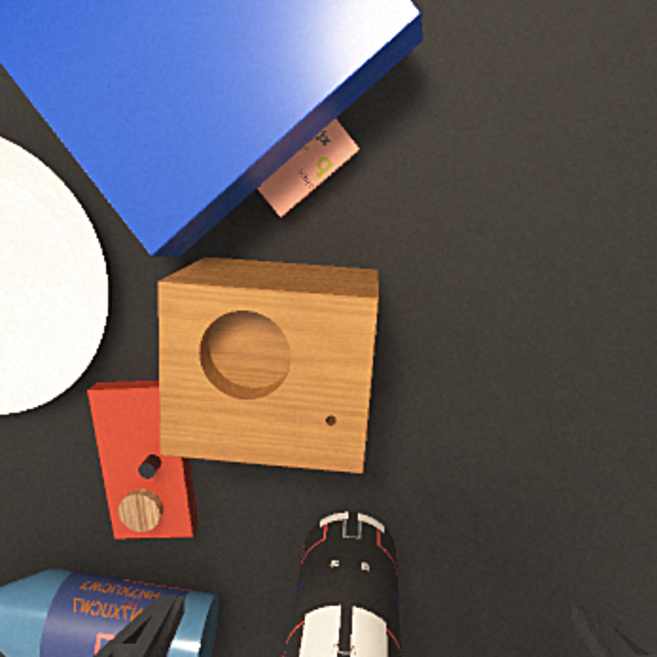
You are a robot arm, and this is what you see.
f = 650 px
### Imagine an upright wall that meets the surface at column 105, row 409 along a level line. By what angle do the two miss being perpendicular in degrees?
approximately 0°

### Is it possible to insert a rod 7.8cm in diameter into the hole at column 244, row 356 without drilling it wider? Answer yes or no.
no

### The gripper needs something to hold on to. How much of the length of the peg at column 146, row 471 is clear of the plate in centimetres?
approximately 1.1cm

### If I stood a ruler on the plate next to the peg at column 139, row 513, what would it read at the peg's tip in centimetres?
approximately 0.7cm

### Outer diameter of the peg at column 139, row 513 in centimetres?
approximately 2.3cm

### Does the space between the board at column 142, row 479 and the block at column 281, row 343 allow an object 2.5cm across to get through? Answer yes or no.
no

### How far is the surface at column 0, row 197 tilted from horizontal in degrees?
approximately 0°

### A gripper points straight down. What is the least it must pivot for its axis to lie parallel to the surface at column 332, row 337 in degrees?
approximately 90°

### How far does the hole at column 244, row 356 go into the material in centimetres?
approximately 1.6cm

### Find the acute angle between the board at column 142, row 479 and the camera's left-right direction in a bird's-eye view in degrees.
approximately 86°

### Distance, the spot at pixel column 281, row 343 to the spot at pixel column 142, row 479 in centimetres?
approximately 13.5cm

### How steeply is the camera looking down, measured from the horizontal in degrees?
approximately 76°

